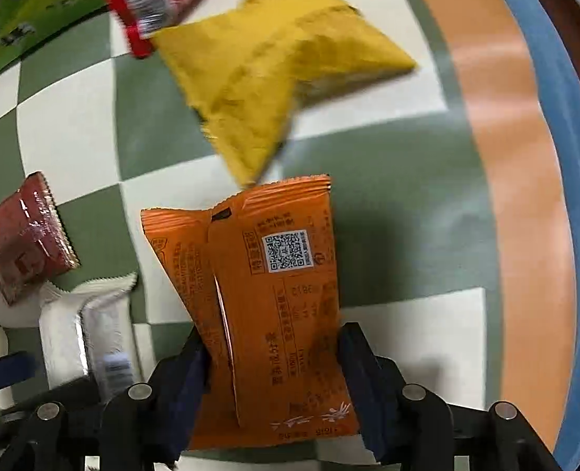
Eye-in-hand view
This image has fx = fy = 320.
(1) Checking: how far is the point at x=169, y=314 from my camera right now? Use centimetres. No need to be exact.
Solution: 15 cm
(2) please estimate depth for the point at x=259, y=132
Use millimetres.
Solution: 137 mm
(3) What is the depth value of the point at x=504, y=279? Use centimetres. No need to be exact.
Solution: 14 cm
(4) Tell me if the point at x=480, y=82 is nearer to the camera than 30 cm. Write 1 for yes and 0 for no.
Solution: 1
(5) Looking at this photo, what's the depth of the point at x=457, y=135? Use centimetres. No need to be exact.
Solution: 13 cm
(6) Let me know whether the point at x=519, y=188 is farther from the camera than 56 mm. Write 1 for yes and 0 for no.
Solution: 1
